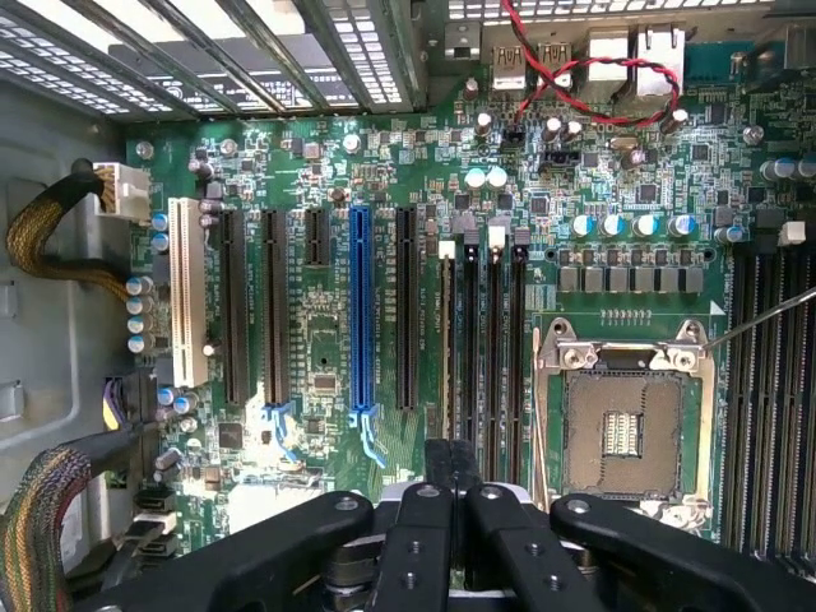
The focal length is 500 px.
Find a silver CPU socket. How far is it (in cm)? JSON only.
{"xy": [625, 426], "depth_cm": 22.0}
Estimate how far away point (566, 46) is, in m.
0.19
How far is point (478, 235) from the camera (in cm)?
21.0
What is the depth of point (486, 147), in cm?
21.8
